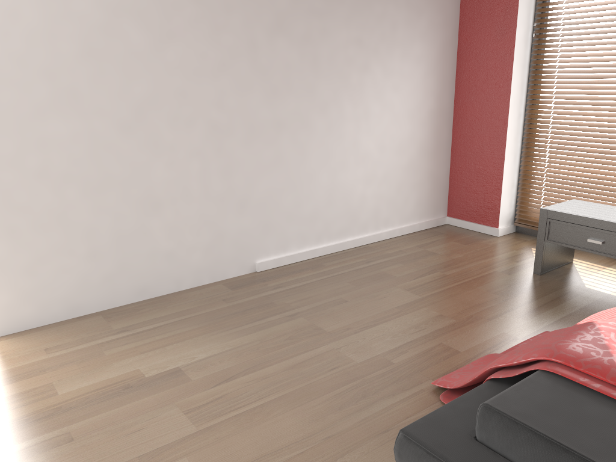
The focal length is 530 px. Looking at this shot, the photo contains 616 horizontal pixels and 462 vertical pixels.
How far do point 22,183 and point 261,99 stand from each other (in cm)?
139

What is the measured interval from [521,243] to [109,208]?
289 centimetres

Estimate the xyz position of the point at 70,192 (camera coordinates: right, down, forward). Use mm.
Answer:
(-1190, -191, 2668)

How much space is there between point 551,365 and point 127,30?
240cm

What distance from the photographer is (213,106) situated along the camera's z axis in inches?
119

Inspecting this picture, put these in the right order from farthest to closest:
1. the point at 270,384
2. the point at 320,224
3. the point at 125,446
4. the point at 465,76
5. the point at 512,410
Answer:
the point at 465,76
the point at 320,224
the point at 270,384
the point at 125,446
the point at 512,410

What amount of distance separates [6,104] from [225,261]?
1.45 m

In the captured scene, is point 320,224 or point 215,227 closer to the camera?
point 215,227

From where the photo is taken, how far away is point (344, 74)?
3549 millimetres

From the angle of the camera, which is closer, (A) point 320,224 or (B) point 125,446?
(B) point 125,446

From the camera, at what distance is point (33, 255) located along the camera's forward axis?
2.63m

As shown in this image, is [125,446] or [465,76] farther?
[465,76]

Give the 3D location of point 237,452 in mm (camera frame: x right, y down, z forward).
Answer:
(-234, 741, 1783)

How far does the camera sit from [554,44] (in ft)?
12.3

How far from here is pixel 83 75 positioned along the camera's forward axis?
8.49ft

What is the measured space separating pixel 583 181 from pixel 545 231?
30.0 inches

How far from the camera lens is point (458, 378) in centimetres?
211

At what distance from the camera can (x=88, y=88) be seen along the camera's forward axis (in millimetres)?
2613

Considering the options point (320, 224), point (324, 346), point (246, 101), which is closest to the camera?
point (324, 346)

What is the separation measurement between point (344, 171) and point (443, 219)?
3.94 ft

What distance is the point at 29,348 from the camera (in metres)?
2.49

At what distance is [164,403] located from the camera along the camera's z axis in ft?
6.76

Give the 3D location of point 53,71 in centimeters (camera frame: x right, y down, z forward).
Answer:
(-120, -75, 251)
